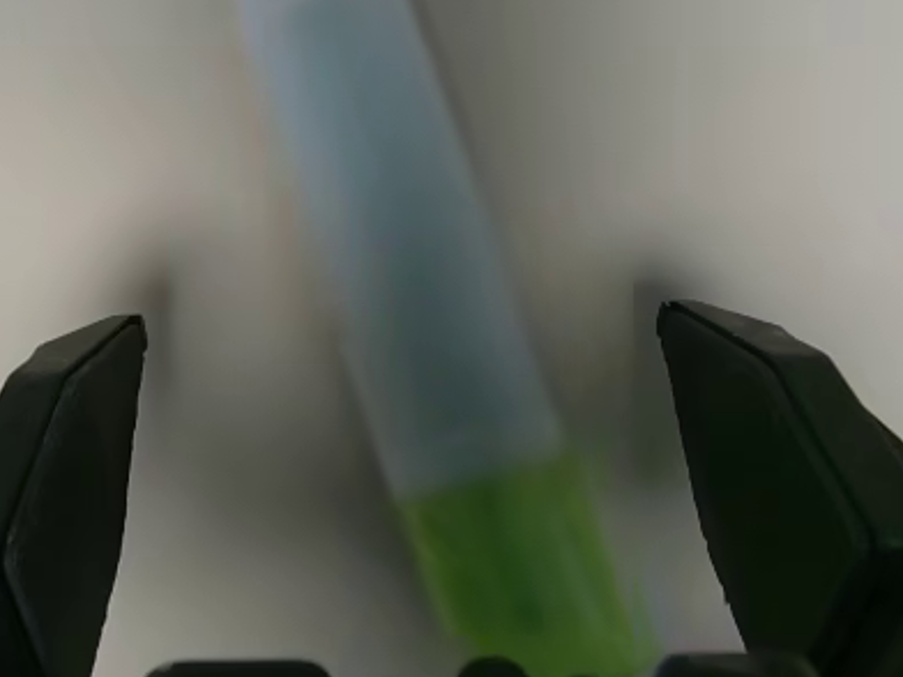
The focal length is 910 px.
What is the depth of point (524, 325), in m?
0.13
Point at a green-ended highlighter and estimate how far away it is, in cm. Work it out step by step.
Pixel: (420, 279)
Edges: (347, 353), (512, 294)
Span in pixels = √((512 - 347)² + (353 - 294)²) = 175 px
True span ≈ 2.6 cm
Distance = focal length × true span / span in pixels = 910 × 2.6 / 175 = 13.5 cm
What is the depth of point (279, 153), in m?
0.14
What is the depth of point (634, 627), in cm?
13.3
